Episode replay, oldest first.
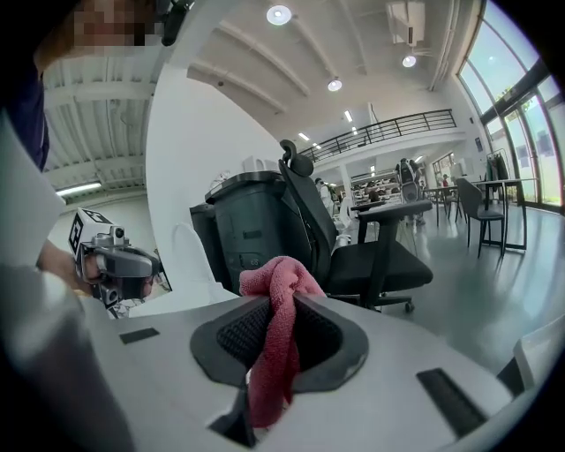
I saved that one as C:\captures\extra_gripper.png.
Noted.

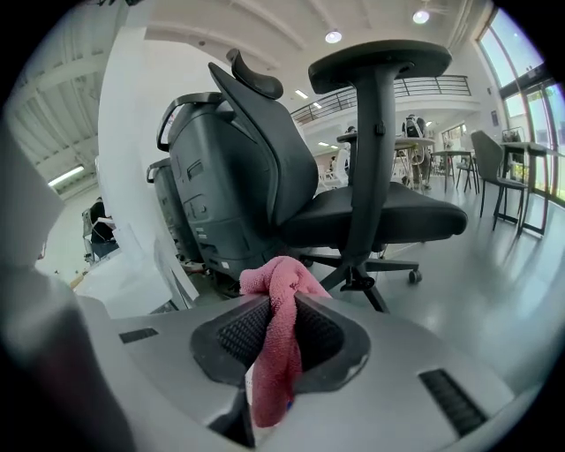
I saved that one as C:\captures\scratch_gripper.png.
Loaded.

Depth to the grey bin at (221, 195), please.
The grey bin at (221, 195) appears at a camera distance of 49 cm.

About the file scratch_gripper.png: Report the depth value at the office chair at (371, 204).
The distance from the camera to the office chair at (371, 204) comes out to 19 cm.

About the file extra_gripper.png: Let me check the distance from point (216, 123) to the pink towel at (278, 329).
The distance from point (216, 123) to the pink towel at (278, 329) is 276 cm.

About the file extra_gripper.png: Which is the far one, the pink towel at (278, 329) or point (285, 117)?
Comparing the pink towel at (278, 329) with point (285, 117), the object at greater depth is point (285, 117).

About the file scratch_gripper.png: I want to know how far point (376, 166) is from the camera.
Along the camera's viewing axis, point (376, 166) is 16 cm out.

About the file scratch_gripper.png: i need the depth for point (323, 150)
The camera depth at point (323, 150) is 485 cm.

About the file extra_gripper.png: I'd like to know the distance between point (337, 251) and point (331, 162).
The direct distance between point (337, 251) and point (331, 162) works out to 547 cm.

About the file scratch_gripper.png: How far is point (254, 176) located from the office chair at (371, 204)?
Taking depth into account, point (254, 176) and the office chair at (371, 204) are 49 cm apart.

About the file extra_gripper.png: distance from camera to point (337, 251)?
Measured from the camera, point (337, 251) is 86 cm away.

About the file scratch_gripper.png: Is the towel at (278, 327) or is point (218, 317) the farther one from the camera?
Of the towel at (278, 327) and point (218, 317), the one with the larger depth is the towel at (278, 327).

